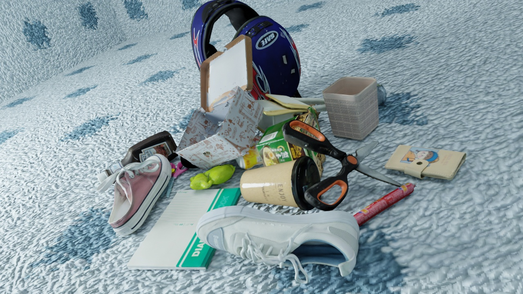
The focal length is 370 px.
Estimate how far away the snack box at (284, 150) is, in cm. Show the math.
Opposite edges: (259, 155), (324, 155)
Actual span parallel to the image plane ≈ 12.7 cm
Apparent span = 324 - 259 = 65 px
Depth = focal length * actual span / apparent span = 370 * 12.7 / 65 = 72.3 cm
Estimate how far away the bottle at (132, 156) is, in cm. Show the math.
Opposite edges: (98, 174), (175, 149)
Actual span parallel to the image plane ≈ 19.5 cm
Apparent span = sqrt((175 - 98)^2 + (174 - 149)^2) = 81 px
Depth = focal length * actual span / apparent span = 370 * 19.5 / 81 = 89.1 cm
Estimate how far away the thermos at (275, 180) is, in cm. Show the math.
Opposite edges: (240, 180), (320, 180)
Actual span parallel to the image plane ≈ 14.1 cm
Apparent span = 320 - 240 = 80 px
Depth = focal length * actual span / apparent span = 370 * 14.1 / 80 = 65.2 cm
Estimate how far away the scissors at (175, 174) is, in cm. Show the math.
Opposite edges: (186, 167), (166, 197)
Actual span parallel to the image plane ≈ 8.1 cm
Apparent span = sqrt((186 - 166)^2 + (197 - 167)^2) = 36 px
Depth = focal length * actual span / apparent span = 370 * 8.1 / 36 = 83.2 cm
